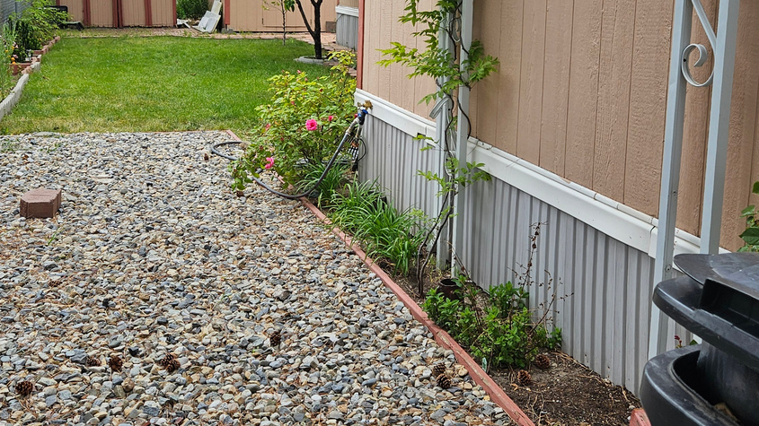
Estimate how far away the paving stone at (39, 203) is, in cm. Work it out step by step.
Edge pixels: (18, 203), (61, 203)
True size ≈ 27.1 cm
Apparent size = 61 − 18 = 43 px
Focal length ≈ 830 px
Distance = focal length × true size / apparent size = 830 × 27.1 / 43 = 523.1 cm
